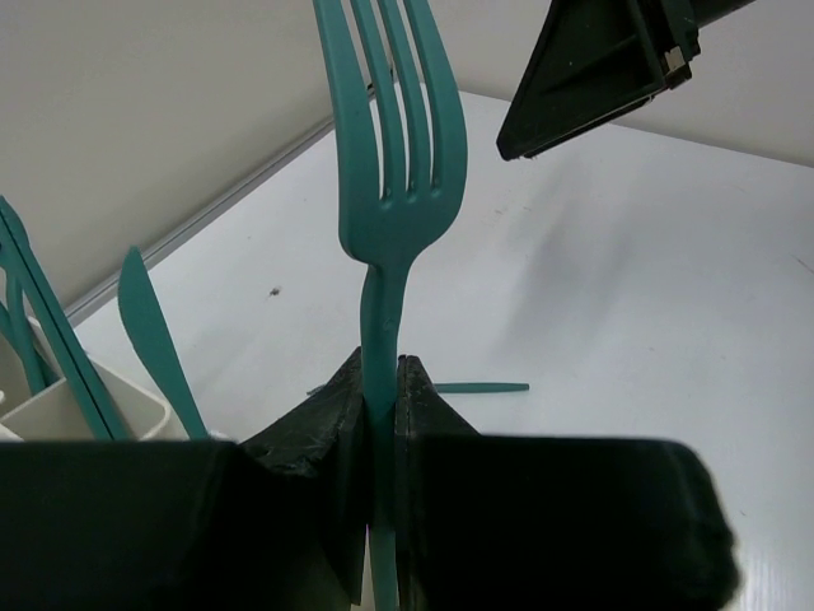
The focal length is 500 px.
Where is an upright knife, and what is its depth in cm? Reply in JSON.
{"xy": [153, 345], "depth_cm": 19.0}
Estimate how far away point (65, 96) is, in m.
0.452
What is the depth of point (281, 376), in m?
0.441
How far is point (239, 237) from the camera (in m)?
0.576
